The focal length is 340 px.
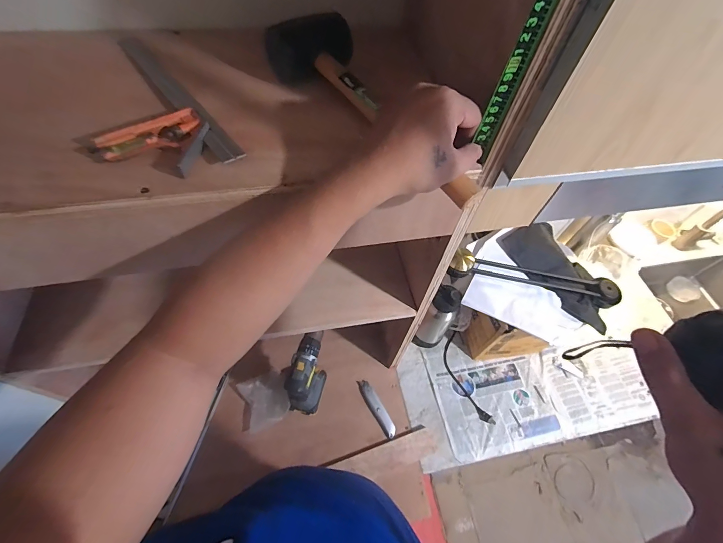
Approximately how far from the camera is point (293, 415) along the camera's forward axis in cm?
85.2

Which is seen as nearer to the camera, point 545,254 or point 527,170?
point 527,170

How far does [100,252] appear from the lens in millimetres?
356

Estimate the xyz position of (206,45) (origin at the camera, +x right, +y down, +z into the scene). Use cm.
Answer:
(-22.0, -32.1, 48.0)

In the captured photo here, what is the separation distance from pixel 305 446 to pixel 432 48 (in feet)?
2.78

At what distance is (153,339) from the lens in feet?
0.94

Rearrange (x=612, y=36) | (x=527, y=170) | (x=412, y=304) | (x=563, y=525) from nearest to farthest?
1. (x=612, y=36)
2. (x=527, y=170)
3. (x=412, y=304)
4. (x=563, y=525)

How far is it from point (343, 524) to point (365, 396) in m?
0.58

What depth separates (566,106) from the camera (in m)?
0.29

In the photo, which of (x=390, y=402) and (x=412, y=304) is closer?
(x=412, y=304)

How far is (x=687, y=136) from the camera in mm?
348

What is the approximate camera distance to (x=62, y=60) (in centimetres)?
41.0

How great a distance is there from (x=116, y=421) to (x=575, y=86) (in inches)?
17.13

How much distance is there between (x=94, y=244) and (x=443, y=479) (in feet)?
5.59

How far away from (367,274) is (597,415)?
29.85 inches

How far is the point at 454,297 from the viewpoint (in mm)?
789

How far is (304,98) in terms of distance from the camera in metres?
0.40

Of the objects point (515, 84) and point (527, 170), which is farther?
point (527, 170)

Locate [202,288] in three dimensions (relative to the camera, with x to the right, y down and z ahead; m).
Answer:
(-0.136, 0.014, 0.289)

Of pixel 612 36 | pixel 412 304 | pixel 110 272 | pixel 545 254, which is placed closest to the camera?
pixel 612 36

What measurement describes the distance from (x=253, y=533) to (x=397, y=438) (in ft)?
2.14

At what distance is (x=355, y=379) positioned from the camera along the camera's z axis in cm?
92.2

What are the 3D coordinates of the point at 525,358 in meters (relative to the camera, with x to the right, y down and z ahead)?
(0.487, 0.258, 1.002)
